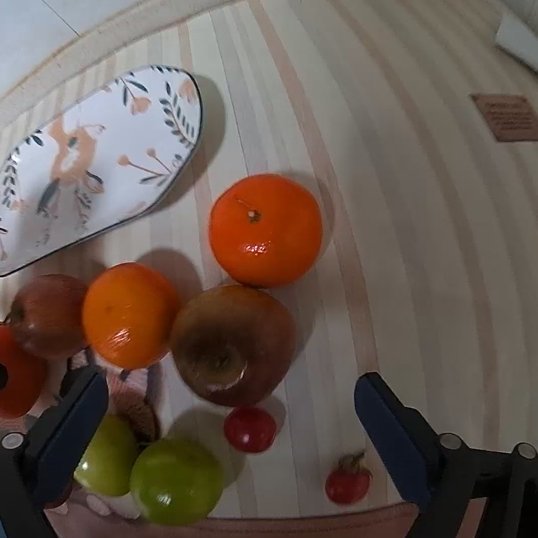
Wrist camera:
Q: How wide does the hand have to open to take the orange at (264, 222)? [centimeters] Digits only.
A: 5.8
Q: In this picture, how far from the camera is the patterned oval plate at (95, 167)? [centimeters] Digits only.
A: 24.2
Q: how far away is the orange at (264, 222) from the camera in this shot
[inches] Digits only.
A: 5.8
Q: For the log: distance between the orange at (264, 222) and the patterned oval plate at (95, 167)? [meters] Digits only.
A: 0.180
